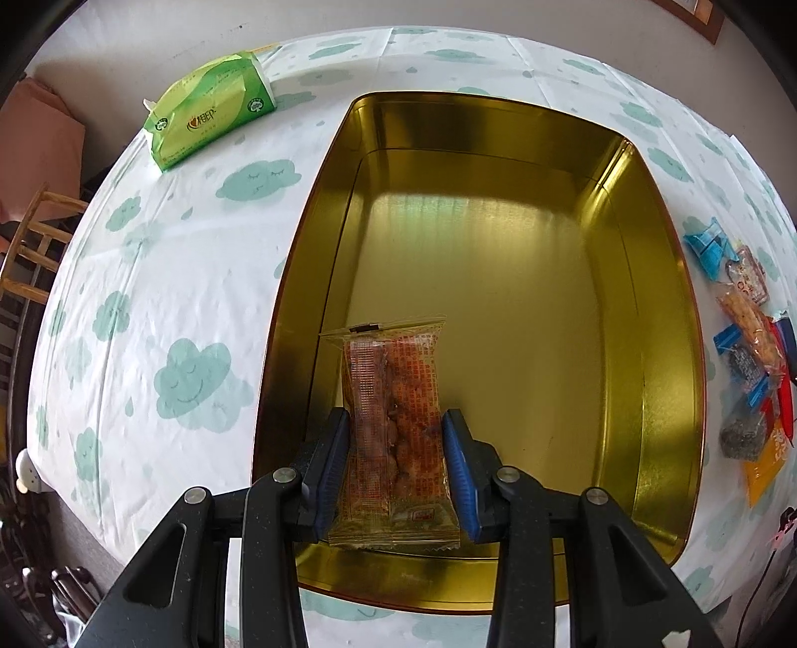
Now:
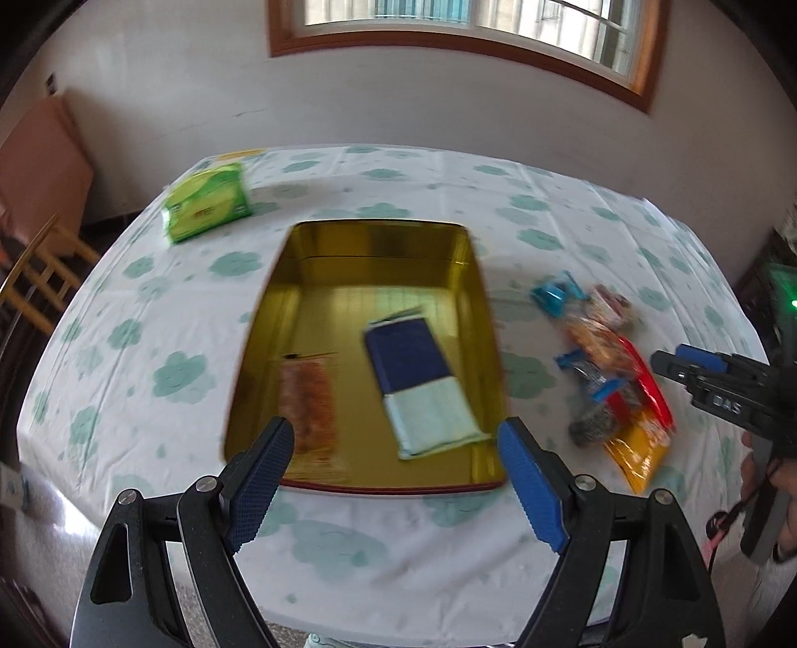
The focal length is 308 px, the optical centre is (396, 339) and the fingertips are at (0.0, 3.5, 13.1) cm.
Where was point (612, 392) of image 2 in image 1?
[766, 398]
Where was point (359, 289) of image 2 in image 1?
[455, 206]
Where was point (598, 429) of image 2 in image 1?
[754, 448]
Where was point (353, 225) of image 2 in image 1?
[446, 102]
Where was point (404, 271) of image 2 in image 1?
[520, 181]
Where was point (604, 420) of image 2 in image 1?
[761, 437]
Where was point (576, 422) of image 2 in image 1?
[733, 431]
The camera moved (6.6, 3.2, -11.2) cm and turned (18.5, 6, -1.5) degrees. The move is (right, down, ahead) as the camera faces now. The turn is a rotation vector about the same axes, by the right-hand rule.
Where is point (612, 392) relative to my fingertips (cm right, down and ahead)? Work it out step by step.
Same point in image 1: (766, 398)
Lens distortion: too large to triangulate
Estimated depth ≈ 19.9 cm
Right of the camera ≈ 17.3 cm
Down from the camera ≈ 4.3 cm
From the fingertips = (right, down, depth) − fingertips = (17.3, 4.3, 19.9) − (0.0, 3.5, 13.1) = (17.3, 0.8, 6.8) cm
Between the fingers? no
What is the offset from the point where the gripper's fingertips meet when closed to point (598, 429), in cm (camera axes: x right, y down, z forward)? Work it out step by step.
Same point in image 1: (754, 448)
Lens distortion: too large to triangulate
Estimated depth ≈ 18.2 cm
Right of the camera ≈ 14.8 cm
Down from the camera ≈ 6.6 cm
From the fingertips = (right, down, depth) − fingertips = (14.8, 6.6, 18.2) − (0.0, 3.5, 13.1) = (14.8, 3.1, 5.1) cm
Between the fingers? no
